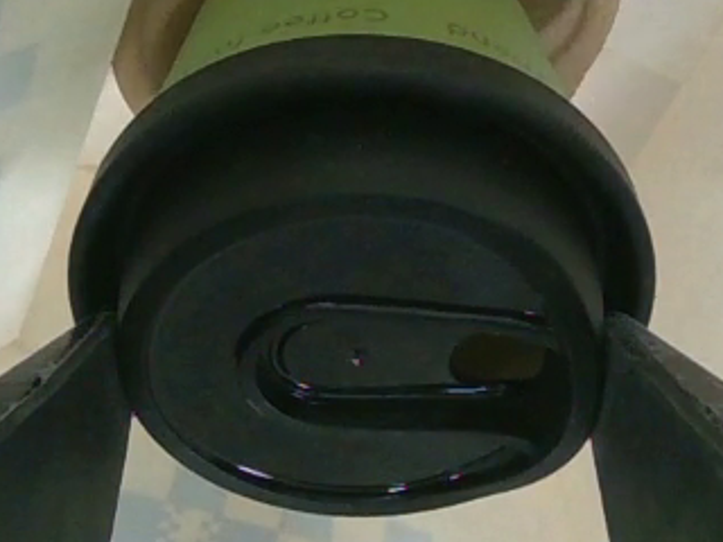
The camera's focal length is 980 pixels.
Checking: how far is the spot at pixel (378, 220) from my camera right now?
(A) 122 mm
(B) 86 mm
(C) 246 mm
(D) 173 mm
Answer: (A)
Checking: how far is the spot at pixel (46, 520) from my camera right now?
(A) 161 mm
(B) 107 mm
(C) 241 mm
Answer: (B)
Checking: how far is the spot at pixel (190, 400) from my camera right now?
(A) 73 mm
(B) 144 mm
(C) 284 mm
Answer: (B)
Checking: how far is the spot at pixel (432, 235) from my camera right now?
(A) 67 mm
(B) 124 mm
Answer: (B)
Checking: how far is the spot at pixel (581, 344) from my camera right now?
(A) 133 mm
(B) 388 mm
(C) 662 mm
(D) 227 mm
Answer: (A)
